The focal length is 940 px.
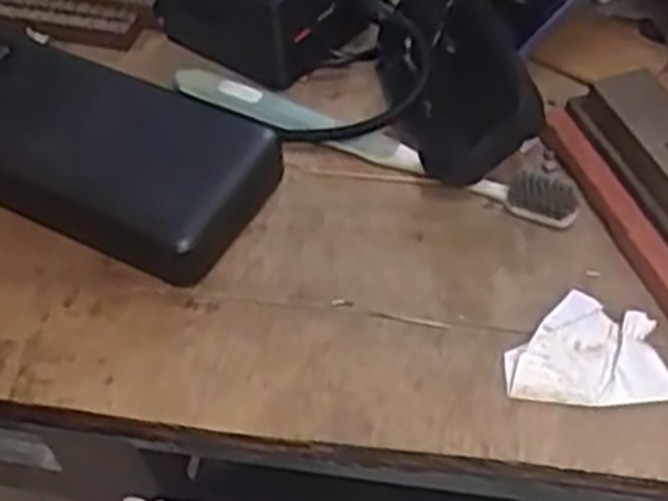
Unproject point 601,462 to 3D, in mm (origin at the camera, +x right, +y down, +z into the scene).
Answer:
(85, 67, 301)

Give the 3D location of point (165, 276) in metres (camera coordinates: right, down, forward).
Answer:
(-0.064, 0.010, 0.355)

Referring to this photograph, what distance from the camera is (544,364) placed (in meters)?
0.320

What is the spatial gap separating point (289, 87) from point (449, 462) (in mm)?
194

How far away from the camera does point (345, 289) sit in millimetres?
351

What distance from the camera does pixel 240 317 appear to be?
343 mm

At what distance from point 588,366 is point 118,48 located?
0.264 m

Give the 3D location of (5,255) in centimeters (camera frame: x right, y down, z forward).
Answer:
(-13.0, 0.2, 36.8)

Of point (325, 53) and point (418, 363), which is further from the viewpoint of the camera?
point (325, 53)

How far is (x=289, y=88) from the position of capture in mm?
425

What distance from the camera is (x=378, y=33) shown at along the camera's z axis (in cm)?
42.8

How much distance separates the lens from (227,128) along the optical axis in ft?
1.260

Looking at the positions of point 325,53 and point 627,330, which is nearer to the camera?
point 627,330

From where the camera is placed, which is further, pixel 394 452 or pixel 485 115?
pixel 485 115

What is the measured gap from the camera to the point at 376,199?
0.381 meters

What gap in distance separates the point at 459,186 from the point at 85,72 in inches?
6.54

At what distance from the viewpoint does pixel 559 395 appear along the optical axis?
0.317m

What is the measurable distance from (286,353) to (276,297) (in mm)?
26

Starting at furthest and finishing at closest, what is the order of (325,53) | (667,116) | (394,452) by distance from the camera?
(325,53)
(667,116)
(394,452)

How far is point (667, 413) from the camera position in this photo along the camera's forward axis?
313 millimetres

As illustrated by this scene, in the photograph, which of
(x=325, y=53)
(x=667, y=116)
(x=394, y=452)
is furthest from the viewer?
(x=325, y=53)

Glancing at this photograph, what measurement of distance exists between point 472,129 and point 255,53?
0.115m

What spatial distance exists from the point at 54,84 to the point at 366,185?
13.9 cm
